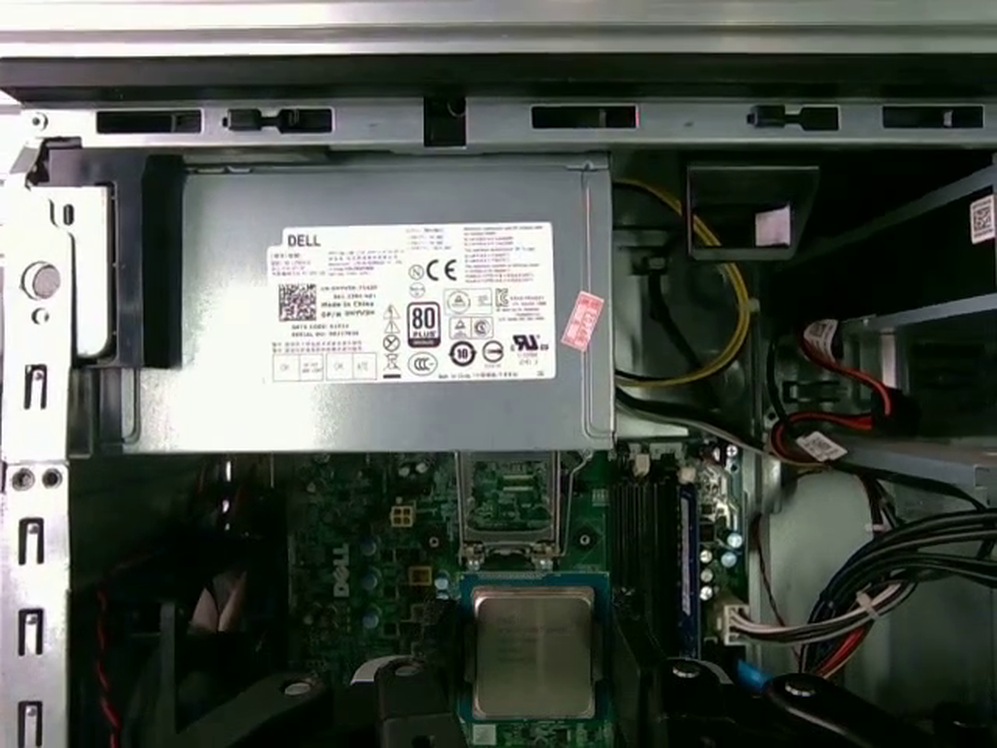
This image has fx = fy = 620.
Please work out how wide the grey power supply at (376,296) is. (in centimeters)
About 7.8 cm.

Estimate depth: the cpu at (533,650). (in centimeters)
Maybe 15.0 cm.

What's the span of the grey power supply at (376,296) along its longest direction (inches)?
Around 4.6 in long.

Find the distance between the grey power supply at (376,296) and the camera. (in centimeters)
About 16.6 cm from the camera.

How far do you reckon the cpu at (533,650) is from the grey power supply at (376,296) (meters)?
Approximately 0.099 m.

